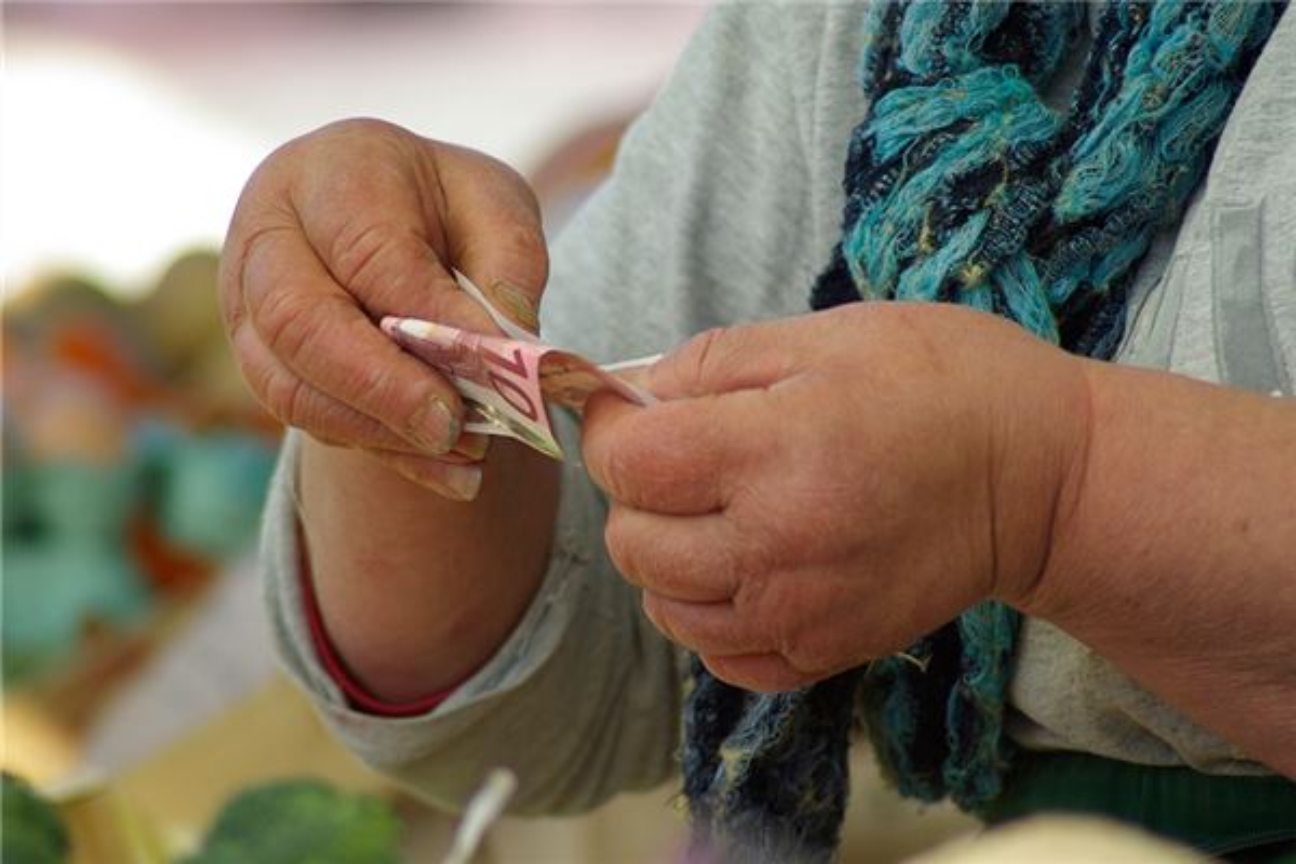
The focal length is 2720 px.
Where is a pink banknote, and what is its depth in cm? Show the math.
Location: (513, 379)
Edges: (383, 329), (653, 400)
Span in pixels = sqrt((653 - 383)^2 + (400 - 329)^2) = 279 px
True span ≈ 6.8 cm
Depth = focal length * true span / span in pixels = 2720 * 6.8 / 279 = 66.3 cm
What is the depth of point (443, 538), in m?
0.80
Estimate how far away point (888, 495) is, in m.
0.62
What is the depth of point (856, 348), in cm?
62.5
